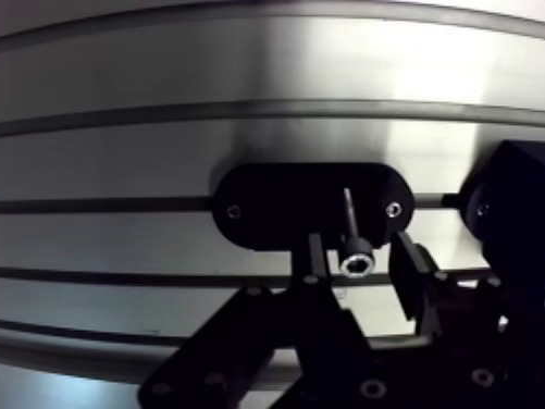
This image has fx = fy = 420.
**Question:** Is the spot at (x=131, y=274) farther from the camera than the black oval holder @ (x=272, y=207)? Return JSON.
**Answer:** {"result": true}

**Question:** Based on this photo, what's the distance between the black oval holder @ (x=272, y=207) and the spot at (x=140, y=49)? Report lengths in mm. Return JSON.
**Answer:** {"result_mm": 104}

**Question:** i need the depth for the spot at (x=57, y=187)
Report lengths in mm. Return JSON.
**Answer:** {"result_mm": 220}

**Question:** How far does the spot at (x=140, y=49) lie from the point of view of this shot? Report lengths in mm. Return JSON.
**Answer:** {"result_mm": 189}

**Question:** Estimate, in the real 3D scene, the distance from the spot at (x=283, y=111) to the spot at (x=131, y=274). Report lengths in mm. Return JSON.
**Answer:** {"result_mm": 137}

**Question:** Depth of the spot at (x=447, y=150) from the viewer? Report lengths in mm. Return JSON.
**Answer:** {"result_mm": 206}

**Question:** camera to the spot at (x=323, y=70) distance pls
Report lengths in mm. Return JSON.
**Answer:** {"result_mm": 192}

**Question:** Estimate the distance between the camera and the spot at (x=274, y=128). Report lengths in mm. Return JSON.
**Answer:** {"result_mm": 205}

